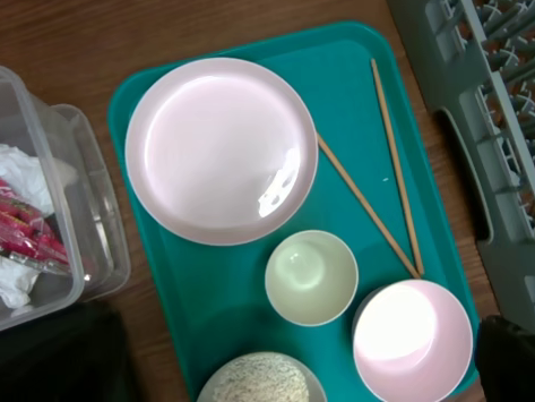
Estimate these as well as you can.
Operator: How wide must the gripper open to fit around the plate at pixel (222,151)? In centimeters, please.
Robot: Approx. 18.4 centimeters
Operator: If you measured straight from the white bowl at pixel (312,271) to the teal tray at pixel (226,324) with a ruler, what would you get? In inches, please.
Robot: Approx. 4.0 inches
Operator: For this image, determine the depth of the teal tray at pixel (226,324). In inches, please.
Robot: Approx. 14.5 inches
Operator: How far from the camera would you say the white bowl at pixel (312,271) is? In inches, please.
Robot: Approx. 14.9 inches
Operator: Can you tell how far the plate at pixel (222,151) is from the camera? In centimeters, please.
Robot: Approx. 37.2 centimeters
